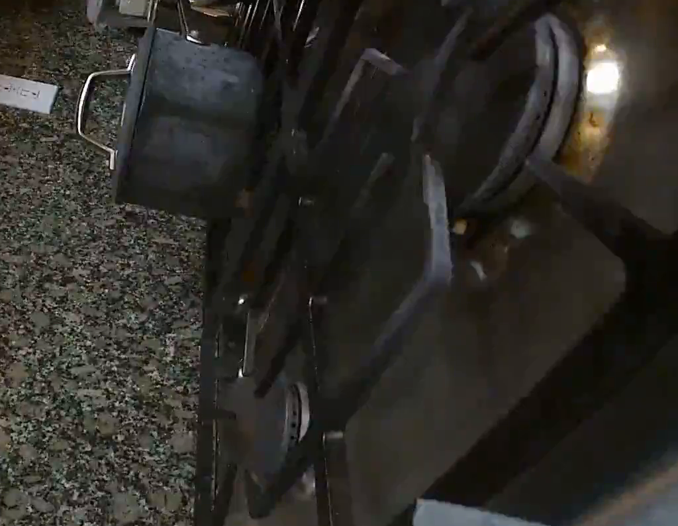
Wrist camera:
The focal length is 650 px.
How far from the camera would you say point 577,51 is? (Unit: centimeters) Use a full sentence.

The estimated depth of point 577,51 from the camera is 22.9 cm.

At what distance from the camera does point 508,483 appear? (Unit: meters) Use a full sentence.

Point 508,483 appears at a camera distance of 0.157 m.

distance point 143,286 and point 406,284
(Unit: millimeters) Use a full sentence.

The distance separating point 143,286 and point 406,284 is roughly 486 mm.

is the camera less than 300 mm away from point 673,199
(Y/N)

Y

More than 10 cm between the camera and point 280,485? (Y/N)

Y

